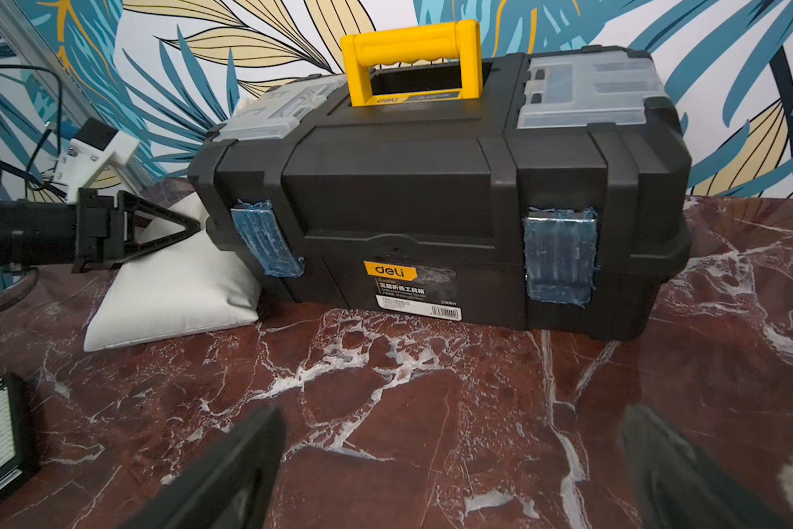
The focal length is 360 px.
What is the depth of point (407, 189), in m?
0.26
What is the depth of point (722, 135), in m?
0.41
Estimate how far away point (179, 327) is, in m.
0.38
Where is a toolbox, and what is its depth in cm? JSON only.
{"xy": [475, 189], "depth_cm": 24.6}
